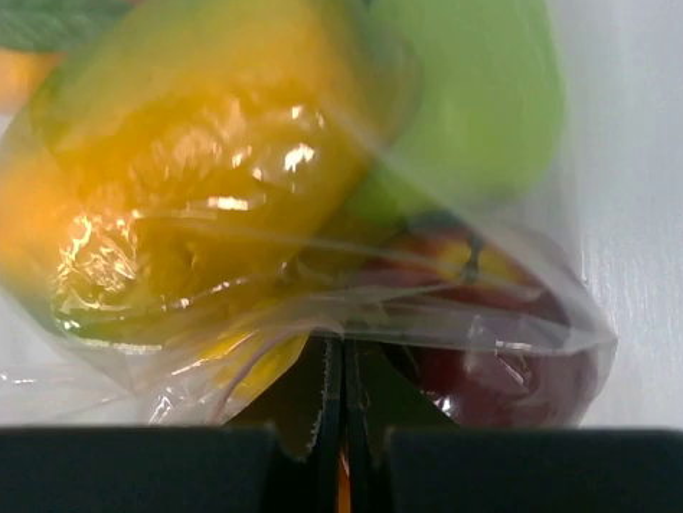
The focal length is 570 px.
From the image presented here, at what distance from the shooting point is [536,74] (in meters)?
0.18

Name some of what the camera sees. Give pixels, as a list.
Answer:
- zip-top bag (496, 323)

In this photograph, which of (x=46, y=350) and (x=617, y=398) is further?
(x=46, y=350)

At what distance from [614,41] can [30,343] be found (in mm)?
284

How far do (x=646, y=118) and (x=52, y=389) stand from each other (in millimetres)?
283

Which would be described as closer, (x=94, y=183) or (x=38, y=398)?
(x=94, y=183)

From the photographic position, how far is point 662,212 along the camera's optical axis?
0.19m

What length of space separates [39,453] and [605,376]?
0.20 metres

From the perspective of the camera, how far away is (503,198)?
180 mm

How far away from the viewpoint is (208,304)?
11.9 centimetres

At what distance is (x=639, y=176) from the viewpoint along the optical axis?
0.19 metres

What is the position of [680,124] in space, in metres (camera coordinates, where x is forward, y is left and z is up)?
(0.184, -0.113, 0.044)

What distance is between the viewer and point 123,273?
113 mm

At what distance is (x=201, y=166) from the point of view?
0.371ft

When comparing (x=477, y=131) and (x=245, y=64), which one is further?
(x=477, y=131)

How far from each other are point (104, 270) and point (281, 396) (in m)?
0.05

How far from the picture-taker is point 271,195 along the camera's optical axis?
4.64 inches

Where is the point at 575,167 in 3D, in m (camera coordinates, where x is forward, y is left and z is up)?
(0.195, -0.082, 0.031)
